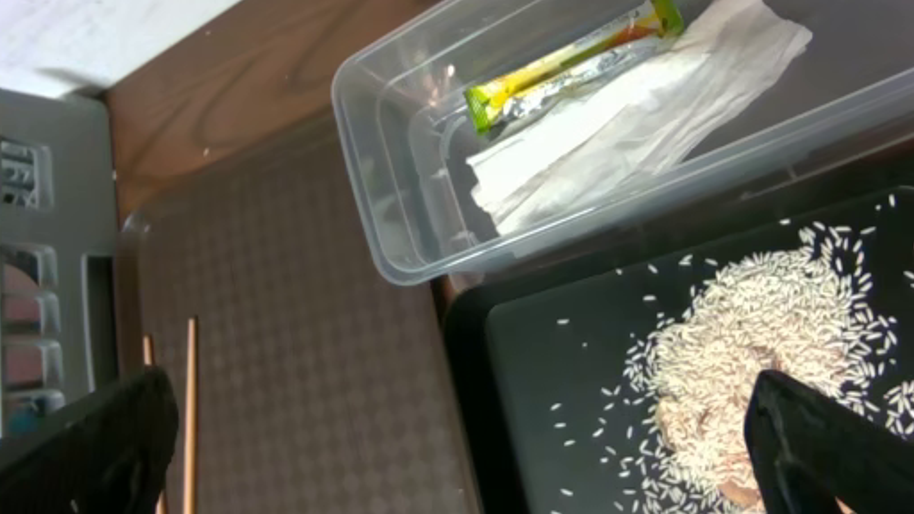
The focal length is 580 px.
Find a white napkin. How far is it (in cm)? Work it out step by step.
Pixel: (620, 132)
Edge pixels: (492, 218), (775, 15)
Apparent span = √((775 − 492)² + (218 − 15)²) = 348 px
Actual span ≈ 19.4 cm
Distance from the camera = focal length × actual span / apparent span = 580 × 19.4 / 348 = 32.3 cm
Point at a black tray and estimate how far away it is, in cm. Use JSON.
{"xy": [523, 368], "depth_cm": 35.5}
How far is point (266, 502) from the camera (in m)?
0.41
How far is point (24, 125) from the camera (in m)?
0.49
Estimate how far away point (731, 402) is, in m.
0.30
